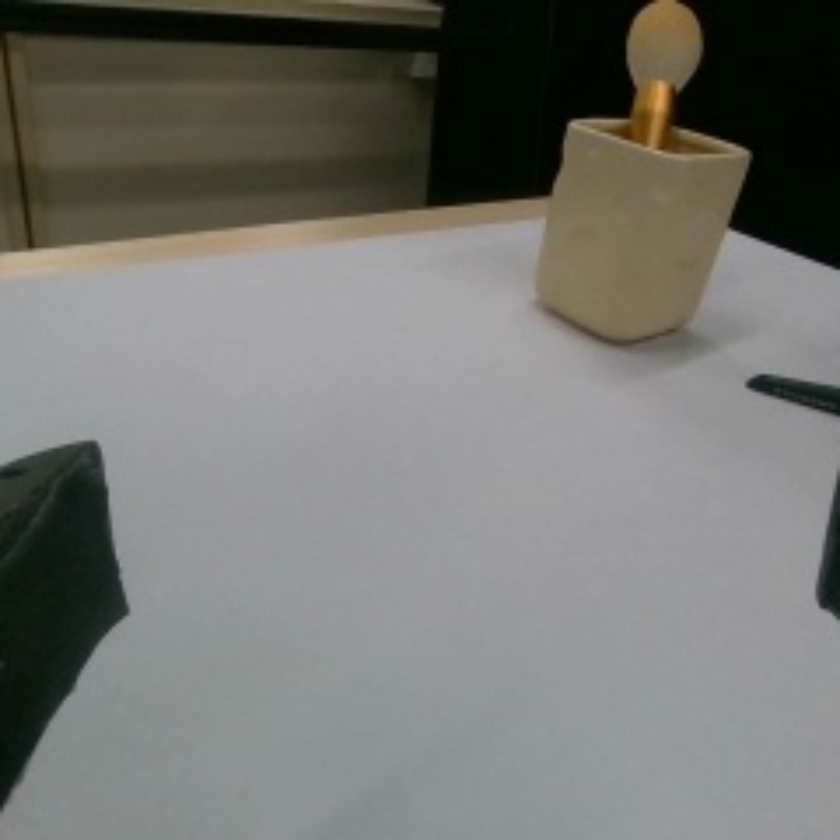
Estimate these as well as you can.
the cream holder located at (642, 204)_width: 0.096 meters
